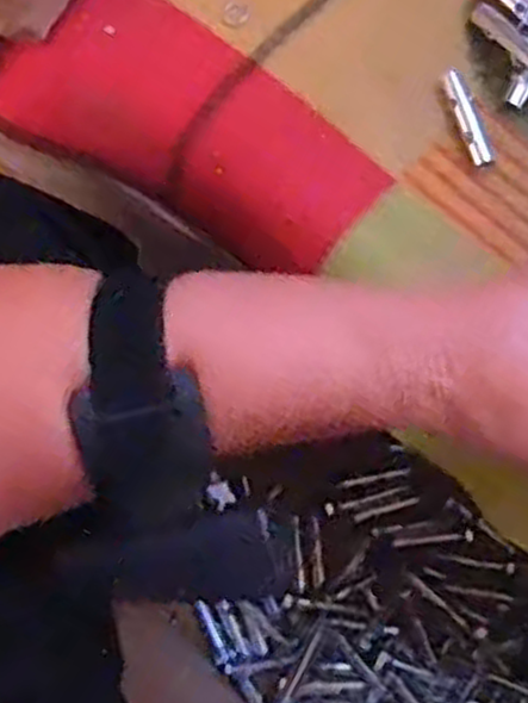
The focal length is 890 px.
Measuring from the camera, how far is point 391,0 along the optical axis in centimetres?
39.4

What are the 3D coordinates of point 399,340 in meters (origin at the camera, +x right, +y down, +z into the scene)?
(0.040, -0.003, 0.253)

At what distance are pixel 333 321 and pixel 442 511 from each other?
0.37m

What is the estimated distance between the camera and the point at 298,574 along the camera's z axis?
594 millimetres

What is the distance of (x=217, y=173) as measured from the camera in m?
0.39

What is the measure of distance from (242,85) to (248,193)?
0.05m

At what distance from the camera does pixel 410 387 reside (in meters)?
0.25

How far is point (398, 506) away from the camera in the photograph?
0.60m

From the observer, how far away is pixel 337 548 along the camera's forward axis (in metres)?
0.60

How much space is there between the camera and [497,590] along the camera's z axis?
1.885 ft

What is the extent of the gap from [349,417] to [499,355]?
0.05m

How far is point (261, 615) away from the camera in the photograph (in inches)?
23.48

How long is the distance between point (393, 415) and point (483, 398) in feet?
0.09

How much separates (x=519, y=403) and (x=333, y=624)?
36.3 centimetres

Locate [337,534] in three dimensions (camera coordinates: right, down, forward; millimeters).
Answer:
(52, 123, 600)

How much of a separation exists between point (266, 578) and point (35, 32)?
36.8 centimetres

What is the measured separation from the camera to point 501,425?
25.2 centimetres

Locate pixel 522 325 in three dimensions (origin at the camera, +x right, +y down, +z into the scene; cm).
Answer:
(7.5, -0.7, 24.9)
